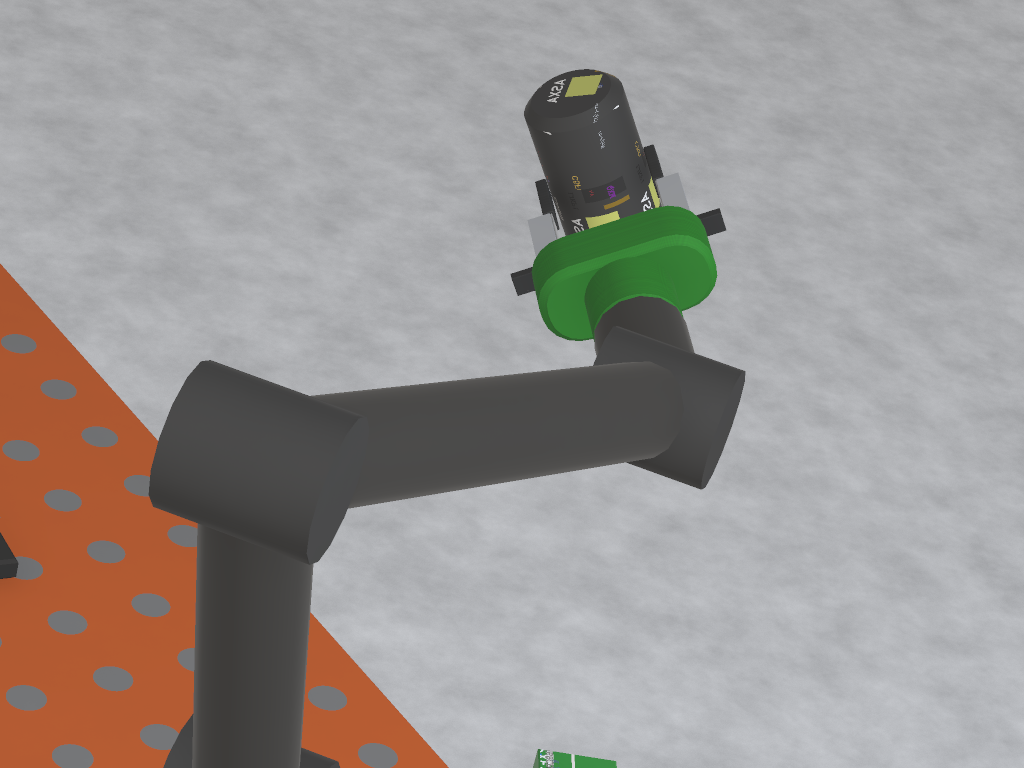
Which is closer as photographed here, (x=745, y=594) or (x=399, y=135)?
(x=745, y=594)

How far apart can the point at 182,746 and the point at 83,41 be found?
8.811ft

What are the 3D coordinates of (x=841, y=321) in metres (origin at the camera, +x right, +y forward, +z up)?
(0.385, 4.146, 0.073)

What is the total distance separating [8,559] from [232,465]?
0.593 m

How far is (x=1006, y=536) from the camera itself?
381.9 centimetres

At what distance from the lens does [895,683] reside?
11.611 feet

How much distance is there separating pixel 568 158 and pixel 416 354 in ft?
5.897

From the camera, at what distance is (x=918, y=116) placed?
15.287 feet

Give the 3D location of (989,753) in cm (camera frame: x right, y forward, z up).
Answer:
(46.7, 347.1, -36.1)

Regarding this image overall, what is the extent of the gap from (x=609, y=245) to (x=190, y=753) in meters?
0.435

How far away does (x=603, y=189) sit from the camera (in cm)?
210.4

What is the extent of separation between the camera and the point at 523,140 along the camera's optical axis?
171.82 inches

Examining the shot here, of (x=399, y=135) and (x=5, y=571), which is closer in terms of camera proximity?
(x=5, y=571)

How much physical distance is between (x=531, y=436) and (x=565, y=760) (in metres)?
0.167

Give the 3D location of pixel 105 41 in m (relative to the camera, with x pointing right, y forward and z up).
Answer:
(-0.498, 4.353, 0.420)

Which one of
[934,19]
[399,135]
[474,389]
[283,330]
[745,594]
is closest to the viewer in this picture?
[474,389]

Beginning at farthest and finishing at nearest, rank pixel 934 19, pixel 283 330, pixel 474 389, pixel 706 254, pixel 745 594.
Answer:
pixel 934 19 > pixel 283 330 > pixel 745 594 > pixel 706 254 > pixel 474 389

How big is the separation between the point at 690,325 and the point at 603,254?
6.737 feet

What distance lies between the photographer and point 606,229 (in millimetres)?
2033

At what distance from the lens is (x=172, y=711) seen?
201.3cm

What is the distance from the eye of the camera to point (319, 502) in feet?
4.971

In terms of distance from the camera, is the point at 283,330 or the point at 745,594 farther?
the point at 283,330

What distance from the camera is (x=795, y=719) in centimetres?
345.1
